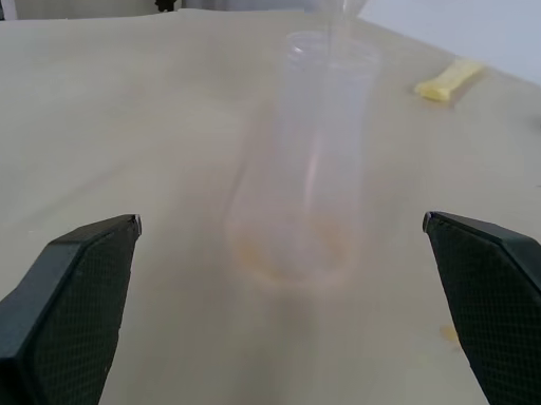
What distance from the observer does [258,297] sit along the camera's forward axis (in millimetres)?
236

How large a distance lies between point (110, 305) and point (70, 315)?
0.016 metres

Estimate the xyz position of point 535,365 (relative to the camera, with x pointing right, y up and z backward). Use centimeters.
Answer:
(4.1, -2.5, -6.4)

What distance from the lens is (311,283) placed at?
252 mm

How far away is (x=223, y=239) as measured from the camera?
0.893 feet

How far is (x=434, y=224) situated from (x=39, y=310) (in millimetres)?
83

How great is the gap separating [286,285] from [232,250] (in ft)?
0.138

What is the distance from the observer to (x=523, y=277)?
0.221ft

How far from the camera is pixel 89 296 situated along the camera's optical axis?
71mm

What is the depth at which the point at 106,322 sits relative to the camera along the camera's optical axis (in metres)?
0.078

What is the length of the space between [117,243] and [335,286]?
185mm

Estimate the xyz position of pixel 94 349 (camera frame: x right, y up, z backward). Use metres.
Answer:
(-0.031, -0.026, -0.072)

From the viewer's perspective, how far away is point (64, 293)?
0.208ft

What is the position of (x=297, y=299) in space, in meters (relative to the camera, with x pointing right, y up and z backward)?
(0.015, -0.056, -0.240)

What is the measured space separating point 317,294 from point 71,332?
0.193 metres

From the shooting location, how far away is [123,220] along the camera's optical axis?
0.093 m

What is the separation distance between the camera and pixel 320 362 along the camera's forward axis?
205mm
